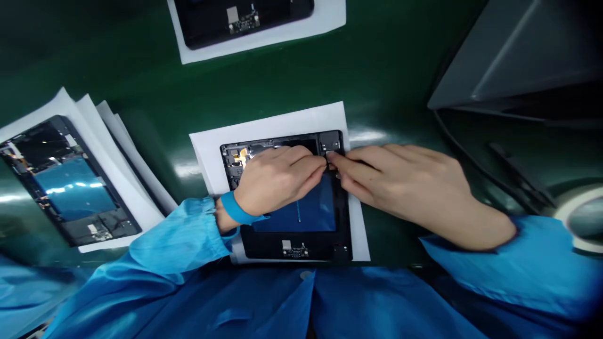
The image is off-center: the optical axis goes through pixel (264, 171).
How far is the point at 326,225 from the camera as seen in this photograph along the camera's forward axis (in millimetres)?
213

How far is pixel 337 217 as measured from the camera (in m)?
0.21

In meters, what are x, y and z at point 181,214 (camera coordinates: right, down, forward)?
(-0.101, 0.069, 0.185)

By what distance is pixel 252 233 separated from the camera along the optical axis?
237mm

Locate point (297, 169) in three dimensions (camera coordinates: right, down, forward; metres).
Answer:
(0.031, -0.003, 0.144)

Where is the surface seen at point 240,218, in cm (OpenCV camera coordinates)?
(-2.9, 7.3, 18.1)

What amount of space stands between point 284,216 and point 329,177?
3.88 inches

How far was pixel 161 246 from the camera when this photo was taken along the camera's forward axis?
6.95 inches

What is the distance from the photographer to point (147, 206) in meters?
0.22

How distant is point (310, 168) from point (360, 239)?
0.17 m

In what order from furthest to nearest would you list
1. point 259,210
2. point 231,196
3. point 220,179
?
1. point 220,179
2. point 231,196
3. point 259,210

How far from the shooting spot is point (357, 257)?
8.38 inches

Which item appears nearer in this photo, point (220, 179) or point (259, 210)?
point (259, 210)

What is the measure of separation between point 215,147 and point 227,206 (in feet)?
0.35

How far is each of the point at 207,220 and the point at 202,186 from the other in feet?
0.27

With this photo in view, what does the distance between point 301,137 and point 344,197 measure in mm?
120

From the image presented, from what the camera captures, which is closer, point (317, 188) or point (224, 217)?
point (224, 217)

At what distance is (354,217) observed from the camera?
0.20 metres

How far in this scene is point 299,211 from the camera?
0.22 meters

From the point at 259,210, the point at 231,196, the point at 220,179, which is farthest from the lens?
the point at 220,179

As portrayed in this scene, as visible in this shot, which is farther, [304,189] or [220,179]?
[220,179]

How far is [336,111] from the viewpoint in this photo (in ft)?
0.58

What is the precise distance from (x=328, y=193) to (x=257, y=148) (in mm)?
126
